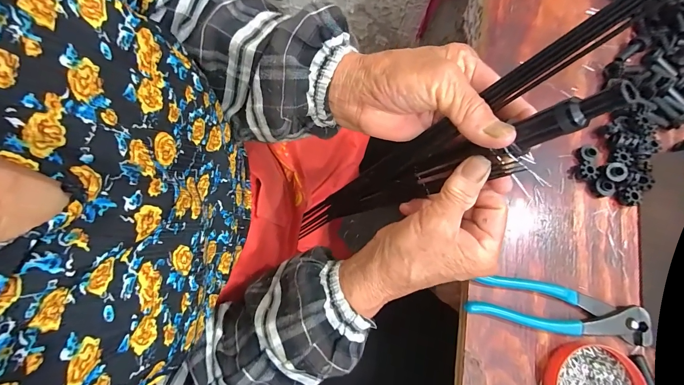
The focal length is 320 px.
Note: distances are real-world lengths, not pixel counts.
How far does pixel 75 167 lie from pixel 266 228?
0.217 m

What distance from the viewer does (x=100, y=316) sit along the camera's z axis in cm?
16.3

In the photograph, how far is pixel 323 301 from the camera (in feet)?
0.758

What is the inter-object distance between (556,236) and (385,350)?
34.6 centimetres

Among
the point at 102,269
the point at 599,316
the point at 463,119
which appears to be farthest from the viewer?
the point at 599,316

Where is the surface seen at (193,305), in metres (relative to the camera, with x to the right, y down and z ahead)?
(-0.106, 0.080, 0.225)

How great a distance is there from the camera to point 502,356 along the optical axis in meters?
0.278

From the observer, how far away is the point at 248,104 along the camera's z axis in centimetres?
25.4

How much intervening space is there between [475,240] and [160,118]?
221 millimetres

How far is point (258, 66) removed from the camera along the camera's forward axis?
0.769ft

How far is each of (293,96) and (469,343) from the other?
25.7 cm

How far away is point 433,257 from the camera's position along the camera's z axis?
21.3 cm

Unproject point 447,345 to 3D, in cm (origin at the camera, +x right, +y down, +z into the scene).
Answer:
(17.8, 25.8, 53.5)

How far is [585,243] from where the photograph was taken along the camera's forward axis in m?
0.310

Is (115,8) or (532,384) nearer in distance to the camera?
(115,8)

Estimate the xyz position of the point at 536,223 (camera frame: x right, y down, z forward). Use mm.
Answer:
(192, 30, 313)

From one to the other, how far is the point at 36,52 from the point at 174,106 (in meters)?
0.072

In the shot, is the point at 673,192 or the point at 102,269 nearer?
the point at 102,269

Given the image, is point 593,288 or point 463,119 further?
point 593,288

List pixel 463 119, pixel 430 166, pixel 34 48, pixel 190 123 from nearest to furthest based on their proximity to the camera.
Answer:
pixel 34 48
pixel 463 119
pixel 190 123
pixel 430 166

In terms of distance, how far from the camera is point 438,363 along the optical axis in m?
0.519

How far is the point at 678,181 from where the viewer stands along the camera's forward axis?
314 mm

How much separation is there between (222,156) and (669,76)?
48.2cm
